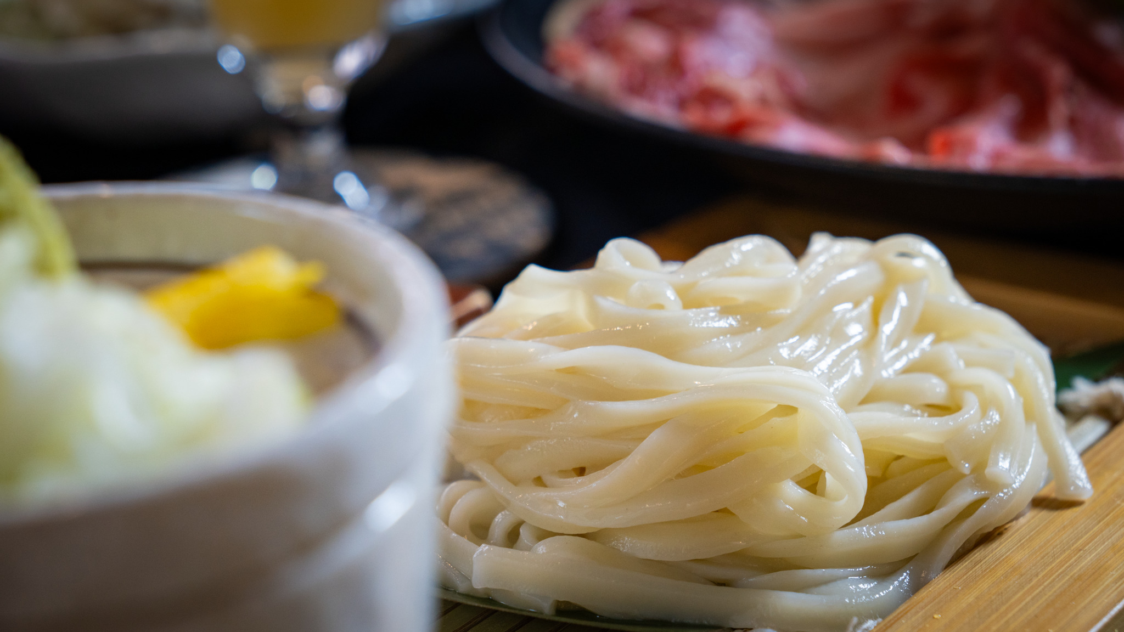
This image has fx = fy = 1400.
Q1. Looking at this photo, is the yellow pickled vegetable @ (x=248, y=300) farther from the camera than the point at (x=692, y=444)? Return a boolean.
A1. false

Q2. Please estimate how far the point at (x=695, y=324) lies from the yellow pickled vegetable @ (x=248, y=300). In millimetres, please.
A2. From the point at (x=695, y=324) to the yellow pickled vegetable @ (x=248, y=300) it is 112mm.

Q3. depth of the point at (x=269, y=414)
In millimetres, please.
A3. Looking through the camera, the point at (x=269, y=414) is about 247mm away.

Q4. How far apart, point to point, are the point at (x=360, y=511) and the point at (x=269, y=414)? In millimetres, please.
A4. The point at (x=269, y=414) lies at a distance from the point at (x=360, y=511) of about 24mm.

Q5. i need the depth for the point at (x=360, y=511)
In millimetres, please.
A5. The image puts the point at (x=360, y=511) at a depth of 249mm.

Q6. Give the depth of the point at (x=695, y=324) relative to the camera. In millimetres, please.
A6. The scene depth at the point at (x=695, y=324) is 328mm.

